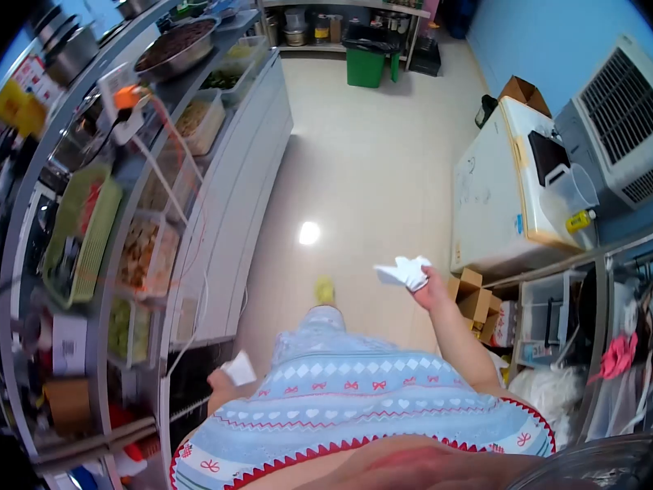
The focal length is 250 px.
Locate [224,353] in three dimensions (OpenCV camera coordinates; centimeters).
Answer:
(-58.3, 60.7, 124.1)

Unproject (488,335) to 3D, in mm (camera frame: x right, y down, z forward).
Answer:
(862, 484, 1078)

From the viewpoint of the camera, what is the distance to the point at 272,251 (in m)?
1.535

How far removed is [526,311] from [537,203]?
43.6cm

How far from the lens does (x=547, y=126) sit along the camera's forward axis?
742mm

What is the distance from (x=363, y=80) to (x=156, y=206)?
75.04 inches

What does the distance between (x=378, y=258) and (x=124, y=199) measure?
1463mm

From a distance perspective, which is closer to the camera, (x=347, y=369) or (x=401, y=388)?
(x=401, y=388)

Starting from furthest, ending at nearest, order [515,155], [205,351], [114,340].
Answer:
[205,351]
[515,155]
[114,340]

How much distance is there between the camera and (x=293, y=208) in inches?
64.53

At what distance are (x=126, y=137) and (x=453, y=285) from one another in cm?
138.8

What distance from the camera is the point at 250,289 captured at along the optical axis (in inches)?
54.78

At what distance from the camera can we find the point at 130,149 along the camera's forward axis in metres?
0.496

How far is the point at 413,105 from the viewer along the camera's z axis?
180.9 centimetres

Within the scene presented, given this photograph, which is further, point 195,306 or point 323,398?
point 195,306

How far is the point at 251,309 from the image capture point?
1.361m

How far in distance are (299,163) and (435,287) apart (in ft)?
4.817

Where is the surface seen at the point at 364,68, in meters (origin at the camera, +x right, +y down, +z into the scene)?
(0.294, -1.425, 1.638)

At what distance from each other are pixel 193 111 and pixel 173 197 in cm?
35.6

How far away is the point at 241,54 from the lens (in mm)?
889

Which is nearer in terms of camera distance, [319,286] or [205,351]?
[205,351]

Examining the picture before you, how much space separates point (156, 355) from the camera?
630 mm

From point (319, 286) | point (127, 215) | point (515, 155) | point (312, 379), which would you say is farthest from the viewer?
point (319, 286)
